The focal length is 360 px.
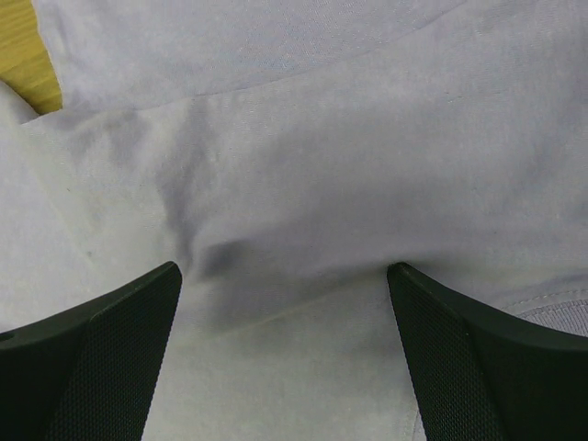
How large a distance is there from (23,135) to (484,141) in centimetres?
22.0

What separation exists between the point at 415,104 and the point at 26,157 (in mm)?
195

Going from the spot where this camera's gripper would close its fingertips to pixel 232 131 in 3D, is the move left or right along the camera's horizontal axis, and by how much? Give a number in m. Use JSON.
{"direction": "left", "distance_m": 0.022}

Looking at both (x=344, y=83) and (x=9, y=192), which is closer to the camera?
(x=344, y=83)

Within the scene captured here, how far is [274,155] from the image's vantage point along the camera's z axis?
15.6 cm

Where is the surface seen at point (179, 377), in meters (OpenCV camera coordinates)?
(-0.060, 0.080, 0.184)

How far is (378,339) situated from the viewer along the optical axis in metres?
0.16

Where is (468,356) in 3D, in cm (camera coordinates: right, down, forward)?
(3.9, 3.0, 8.1)

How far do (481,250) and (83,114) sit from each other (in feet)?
0.63

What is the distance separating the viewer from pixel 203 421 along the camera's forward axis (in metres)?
0.18

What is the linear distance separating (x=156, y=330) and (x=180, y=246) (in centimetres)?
5.5

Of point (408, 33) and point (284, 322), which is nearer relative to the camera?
point (408, 33)

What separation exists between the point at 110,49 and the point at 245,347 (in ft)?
0.51

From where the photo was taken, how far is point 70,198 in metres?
0.18

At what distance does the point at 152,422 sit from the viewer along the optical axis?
193mm

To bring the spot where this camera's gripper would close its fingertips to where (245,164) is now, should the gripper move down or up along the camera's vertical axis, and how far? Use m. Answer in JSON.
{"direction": "up", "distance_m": 0.045}

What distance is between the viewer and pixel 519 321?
8.5 centimetres

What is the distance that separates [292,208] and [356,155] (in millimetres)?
35

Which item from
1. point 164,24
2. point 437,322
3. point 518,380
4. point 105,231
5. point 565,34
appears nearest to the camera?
point 518,380

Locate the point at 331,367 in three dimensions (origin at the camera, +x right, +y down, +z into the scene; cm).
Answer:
(1.6, 6.6, 16.4)

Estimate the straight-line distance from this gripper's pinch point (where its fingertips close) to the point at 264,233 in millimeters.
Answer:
21

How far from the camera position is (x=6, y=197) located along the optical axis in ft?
0.64

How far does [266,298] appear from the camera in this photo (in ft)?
0.55

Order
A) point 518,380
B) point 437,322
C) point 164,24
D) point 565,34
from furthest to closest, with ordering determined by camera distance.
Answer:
1. point 164,24
2. point 565,34
3. point 437,322
4. point 518,380

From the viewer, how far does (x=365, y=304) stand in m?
0.16

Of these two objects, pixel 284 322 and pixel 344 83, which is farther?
pixel 284 322

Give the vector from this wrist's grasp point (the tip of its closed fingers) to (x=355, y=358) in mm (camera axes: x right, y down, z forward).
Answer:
(32, 41, 12)
